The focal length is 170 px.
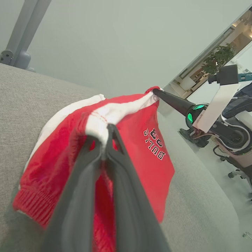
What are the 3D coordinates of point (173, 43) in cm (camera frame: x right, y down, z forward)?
(24.9, -43.8, 93.7)

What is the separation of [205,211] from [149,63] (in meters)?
0.77

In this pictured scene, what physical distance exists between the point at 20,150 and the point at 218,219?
458mm

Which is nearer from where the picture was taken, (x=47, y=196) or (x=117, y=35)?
(x=47, y=196)

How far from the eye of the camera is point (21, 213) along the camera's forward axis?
0.430ft

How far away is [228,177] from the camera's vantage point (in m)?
2.32

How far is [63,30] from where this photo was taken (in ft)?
1.80

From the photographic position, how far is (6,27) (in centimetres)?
43.2

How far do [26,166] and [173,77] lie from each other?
119.4 cm

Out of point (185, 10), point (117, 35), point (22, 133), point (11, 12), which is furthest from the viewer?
point (185, 10)

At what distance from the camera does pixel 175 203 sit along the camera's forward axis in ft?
1.05

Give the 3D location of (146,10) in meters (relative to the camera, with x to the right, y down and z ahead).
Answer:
(0.082, -0.460, 0.681)

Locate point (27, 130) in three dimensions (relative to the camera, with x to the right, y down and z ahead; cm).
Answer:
(-11.6, 0.6, 18.6)

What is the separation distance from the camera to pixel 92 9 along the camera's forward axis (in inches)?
21.72

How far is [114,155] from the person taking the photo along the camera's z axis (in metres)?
0.08

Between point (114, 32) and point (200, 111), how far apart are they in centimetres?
54.1

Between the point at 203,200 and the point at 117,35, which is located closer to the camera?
the point at 203,200

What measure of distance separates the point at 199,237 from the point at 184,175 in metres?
0.14

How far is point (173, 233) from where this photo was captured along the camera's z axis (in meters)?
0.26

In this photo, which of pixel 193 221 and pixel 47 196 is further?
pixel 193 221

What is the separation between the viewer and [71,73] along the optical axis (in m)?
0.72

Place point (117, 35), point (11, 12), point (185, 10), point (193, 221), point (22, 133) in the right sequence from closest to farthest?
point (22, 133) < point (193, 221) < point (11, 12) < point (117, 35) < point (185, 10)

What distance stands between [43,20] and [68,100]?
1.244ft
